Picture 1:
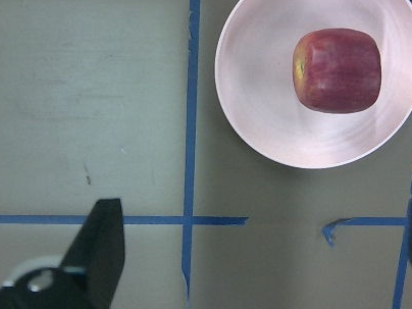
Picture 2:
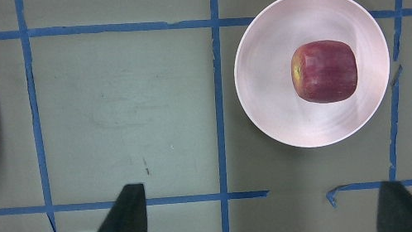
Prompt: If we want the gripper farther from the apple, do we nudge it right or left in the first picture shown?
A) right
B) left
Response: B) left

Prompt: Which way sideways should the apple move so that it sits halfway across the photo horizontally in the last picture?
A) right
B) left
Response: B) left

